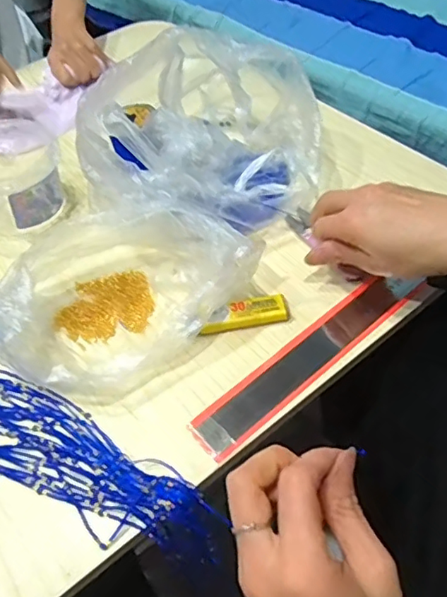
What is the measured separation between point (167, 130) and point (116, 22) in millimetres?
673

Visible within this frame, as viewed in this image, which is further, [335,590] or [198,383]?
[198,383]

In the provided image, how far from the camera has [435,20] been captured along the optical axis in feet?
2.48

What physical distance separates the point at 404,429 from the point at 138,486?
1.015 ft

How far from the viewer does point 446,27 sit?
2.462ft

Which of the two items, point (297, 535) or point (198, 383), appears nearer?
point (297, 535)

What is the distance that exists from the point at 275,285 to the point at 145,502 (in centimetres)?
19.3

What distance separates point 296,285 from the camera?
0.45m

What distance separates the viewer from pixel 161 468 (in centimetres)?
35.6

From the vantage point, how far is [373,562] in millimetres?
259

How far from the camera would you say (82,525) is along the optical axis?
33.9 centimetres

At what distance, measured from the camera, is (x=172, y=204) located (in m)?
0.43

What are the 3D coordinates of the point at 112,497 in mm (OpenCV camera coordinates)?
(-68, 122, 348)

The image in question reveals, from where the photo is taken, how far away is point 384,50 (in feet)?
2.38

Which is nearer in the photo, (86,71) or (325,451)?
(325,451)

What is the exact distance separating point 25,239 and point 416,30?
596mm

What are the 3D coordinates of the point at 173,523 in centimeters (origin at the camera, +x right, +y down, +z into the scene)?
(-3.0, 13.5, 34.0)

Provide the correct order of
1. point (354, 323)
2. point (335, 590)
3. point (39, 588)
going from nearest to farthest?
point (335, 590)
point (39, 588)
point (354, 323)

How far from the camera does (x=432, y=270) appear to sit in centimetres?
36.9

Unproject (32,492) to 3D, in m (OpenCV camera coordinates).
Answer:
(-0.120, 0.122, 0.354)

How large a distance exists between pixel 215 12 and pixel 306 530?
0.81 m

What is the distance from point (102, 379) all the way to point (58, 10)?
52.9 centimetres

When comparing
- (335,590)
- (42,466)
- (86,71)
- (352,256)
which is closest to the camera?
(335,590)
